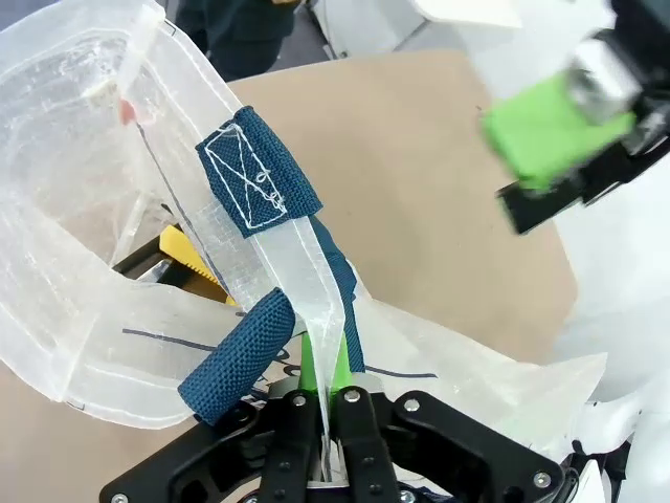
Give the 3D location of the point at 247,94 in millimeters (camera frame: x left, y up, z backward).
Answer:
(104, 194, -421)

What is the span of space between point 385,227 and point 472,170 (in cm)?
22.9

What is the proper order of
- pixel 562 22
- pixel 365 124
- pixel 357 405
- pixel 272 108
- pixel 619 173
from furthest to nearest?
pixel 562 22, pixel 365 124, pixel 272 108, pixel 619 173, pixel 357 405

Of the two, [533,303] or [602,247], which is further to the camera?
[602,247]

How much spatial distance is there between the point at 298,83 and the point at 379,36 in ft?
4.158

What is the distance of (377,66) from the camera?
1.767ft

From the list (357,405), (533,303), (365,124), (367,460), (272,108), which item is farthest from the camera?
(533,303)

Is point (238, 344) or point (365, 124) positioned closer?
point (238, 344)

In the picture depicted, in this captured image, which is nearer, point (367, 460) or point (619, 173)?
point (367, 460)

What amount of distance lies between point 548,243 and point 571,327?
1.632 feet

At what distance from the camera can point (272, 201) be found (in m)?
0.110

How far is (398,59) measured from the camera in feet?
1.864

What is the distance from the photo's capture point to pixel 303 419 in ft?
0.313

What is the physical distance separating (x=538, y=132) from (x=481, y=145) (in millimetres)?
619

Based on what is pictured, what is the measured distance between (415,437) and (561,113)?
90 millimetres

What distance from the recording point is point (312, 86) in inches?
18.48

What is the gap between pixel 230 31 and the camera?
82.8 cm

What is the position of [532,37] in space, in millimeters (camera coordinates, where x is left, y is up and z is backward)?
(-547, 603, -822)

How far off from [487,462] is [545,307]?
0.662 metres

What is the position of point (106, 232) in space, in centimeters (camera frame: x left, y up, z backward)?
(21.6, 2.3, -31.5)

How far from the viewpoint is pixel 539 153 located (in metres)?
0.069

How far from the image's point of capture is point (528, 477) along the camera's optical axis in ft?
0.224

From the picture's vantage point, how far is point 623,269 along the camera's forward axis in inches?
31.89
